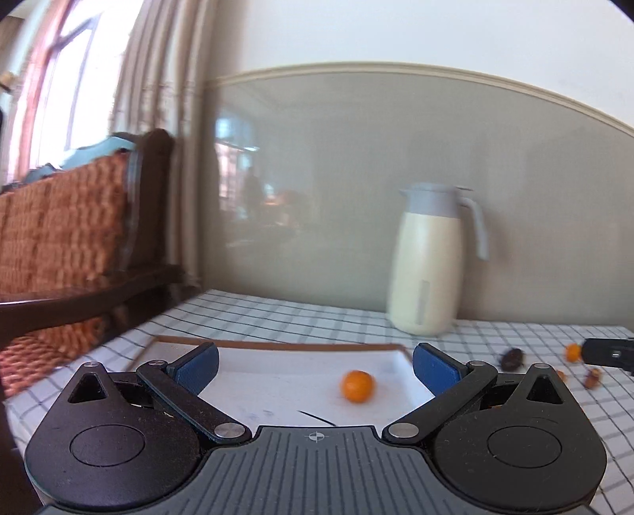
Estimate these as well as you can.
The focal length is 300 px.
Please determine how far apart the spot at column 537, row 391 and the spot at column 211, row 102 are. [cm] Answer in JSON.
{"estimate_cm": 83.6}
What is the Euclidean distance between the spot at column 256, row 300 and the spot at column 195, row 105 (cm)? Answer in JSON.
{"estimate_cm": 51.2}
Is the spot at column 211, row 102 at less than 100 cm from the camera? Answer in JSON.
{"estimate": true}
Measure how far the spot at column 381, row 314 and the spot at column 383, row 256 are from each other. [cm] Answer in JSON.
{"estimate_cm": 12.5}
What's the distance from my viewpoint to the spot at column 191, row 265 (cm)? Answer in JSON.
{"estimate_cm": 70.7}
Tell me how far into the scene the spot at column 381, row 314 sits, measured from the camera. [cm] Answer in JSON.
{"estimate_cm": 60.9}
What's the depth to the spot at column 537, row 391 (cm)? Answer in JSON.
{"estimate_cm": 7.2}
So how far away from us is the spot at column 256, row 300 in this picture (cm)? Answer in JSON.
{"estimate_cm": 65.2}
